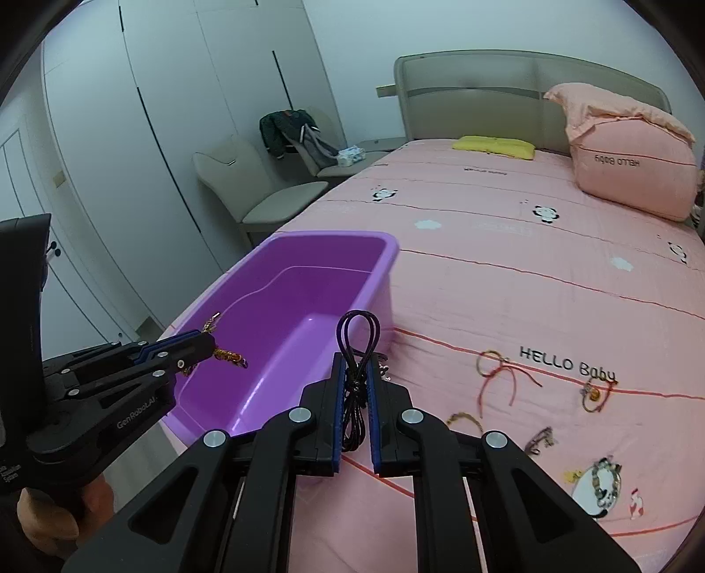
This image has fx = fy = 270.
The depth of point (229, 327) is 40.6cm.
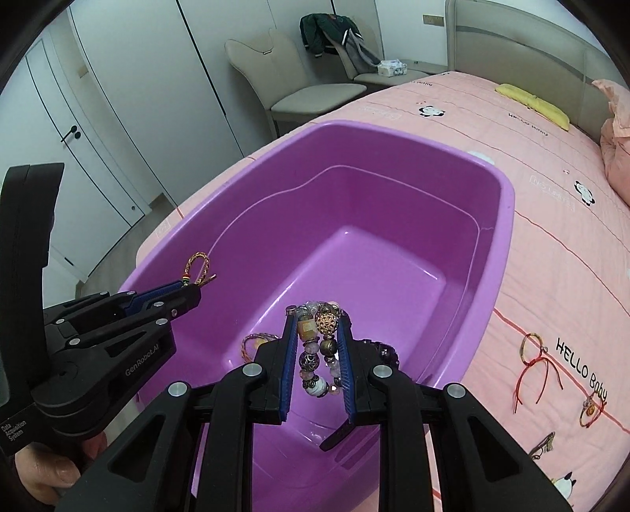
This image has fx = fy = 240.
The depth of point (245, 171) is 23.7cm.
